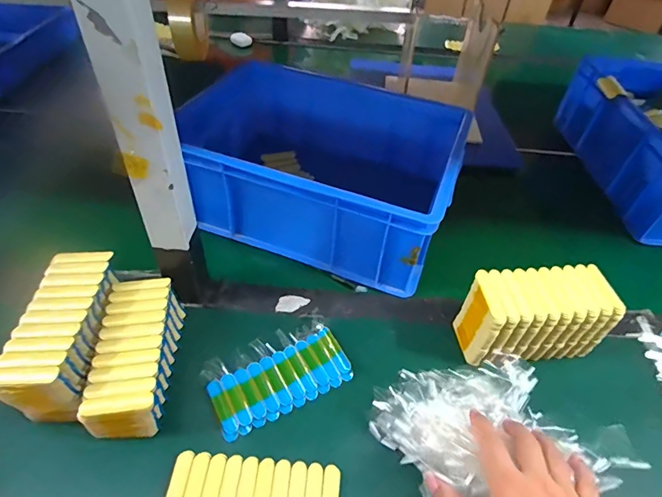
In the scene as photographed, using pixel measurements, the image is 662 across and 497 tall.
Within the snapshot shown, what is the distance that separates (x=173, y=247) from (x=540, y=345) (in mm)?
435

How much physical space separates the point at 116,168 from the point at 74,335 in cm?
16.4

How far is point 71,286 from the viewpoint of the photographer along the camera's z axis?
43.8cm

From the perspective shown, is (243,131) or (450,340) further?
(243,131)

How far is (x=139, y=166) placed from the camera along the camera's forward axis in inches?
15.23

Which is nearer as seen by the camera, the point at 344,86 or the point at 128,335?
the point at 128,335

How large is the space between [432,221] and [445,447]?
9.23 inches

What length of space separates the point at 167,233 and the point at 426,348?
33.3cm

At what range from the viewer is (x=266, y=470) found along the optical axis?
0.399 meters

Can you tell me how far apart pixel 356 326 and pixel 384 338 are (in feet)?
0.122

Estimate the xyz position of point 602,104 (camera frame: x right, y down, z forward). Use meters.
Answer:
(0.523, -0.277, 0.802)

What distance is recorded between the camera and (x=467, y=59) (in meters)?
1.003

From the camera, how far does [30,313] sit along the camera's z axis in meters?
0.419

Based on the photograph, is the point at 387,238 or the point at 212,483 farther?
the point at 387,238

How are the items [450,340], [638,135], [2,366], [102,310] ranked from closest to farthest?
[2,366] < [102,310] < [450,340] < [638,135]

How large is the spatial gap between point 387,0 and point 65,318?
4.278 ft

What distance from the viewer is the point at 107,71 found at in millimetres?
332

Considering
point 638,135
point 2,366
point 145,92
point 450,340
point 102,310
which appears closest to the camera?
point 145,92

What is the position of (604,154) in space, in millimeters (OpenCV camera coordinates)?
(511, -176, 778)

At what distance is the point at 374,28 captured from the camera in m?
1.344

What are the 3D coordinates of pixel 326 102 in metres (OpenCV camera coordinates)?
(-0.007, -0.263, 0.752)

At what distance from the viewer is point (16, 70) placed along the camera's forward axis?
87.3 cm

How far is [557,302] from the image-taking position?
1.478 ft
